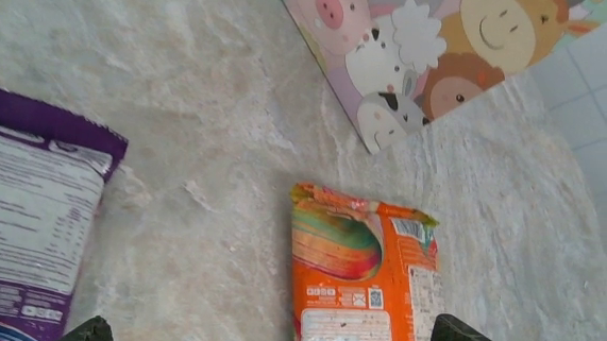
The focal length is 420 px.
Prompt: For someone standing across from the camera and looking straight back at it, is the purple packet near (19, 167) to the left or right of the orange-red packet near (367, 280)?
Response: right

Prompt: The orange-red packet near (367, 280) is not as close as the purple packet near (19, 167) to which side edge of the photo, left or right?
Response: left

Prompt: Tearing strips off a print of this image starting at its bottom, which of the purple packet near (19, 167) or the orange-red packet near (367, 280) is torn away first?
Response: the orange-red packet

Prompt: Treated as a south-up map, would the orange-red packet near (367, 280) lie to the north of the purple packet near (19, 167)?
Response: yes

